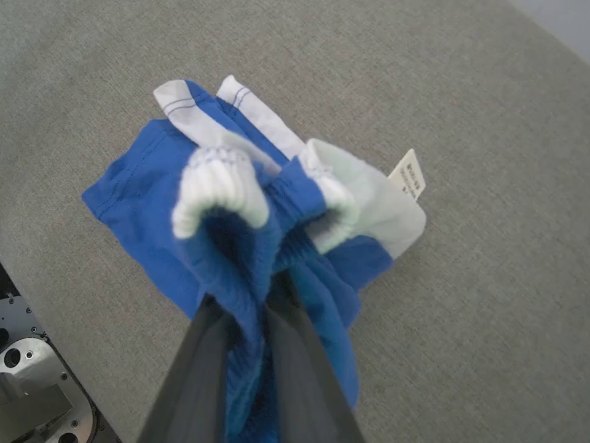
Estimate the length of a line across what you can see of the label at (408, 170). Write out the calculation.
Physical size ≈ 2.4 cm
Endpoints: (398, 162), (424, 183)
Apparent size = √((424 - 398)² + (183 - 162)²) = 33 px
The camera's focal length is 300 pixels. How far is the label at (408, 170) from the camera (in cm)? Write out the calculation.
Distance from the camera = focal length · physical size / apparent size = 300 · 2.4 / 33 = 21.8 cm
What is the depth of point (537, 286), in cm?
19.6
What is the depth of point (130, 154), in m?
0.209
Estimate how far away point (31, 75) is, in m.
0.259
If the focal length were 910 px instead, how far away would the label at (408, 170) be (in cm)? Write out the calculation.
Distance from the camera = focal length · physical size / apparent size = 910 · 2.4 / 33 = 66.2 cm
